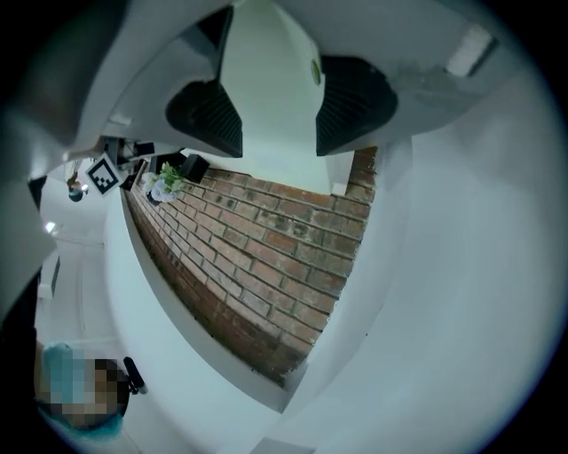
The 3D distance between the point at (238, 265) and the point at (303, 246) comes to 9.9 inches.
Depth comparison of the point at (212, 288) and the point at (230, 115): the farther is the point at (212, 288).
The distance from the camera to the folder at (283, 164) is 10.2 inches.
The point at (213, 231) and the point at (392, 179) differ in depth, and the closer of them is the point at (392, 179).
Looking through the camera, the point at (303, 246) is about 15.9 inches away.
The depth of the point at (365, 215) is 14.2 inches.
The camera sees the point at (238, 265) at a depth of 18.3 inches.
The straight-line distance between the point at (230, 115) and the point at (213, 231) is 21.5 inches.
